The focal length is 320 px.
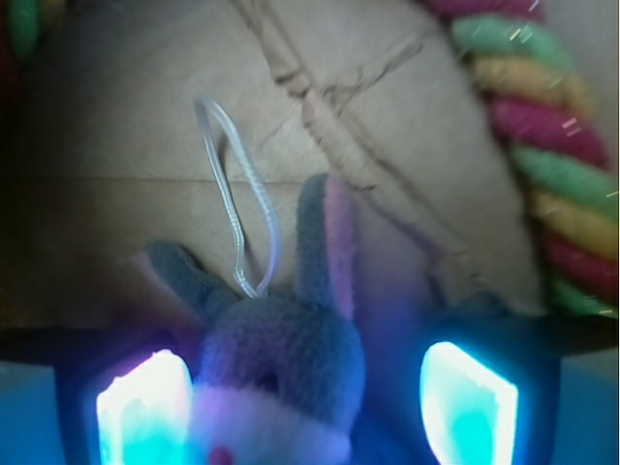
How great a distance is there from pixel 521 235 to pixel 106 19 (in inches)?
4.37

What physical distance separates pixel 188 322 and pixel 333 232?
43mm

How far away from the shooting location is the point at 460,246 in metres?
0.073

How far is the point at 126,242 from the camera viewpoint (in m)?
0.079

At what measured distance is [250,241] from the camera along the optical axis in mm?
77

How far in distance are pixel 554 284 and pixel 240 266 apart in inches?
2.86

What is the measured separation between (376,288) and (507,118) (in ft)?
0.150

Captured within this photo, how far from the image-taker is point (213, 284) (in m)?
0.077

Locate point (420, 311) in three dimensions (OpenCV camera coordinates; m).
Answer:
(0.030, 0.017, 0.074)

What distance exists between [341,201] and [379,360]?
3.9 cm

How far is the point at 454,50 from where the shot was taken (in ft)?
0.229

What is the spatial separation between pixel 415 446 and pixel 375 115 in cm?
8.0

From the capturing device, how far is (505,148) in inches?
2.78

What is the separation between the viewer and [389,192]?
7.1 cm

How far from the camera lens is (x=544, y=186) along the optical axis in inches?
2.45

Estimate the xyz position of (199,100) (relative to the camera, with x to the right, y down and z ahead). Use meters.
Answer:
(-0.023, -0.032, 0.074)

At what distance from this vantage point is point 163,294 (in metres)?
0.079

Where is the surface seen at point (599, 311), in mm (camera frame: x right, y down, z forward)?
(65, 16, 61)
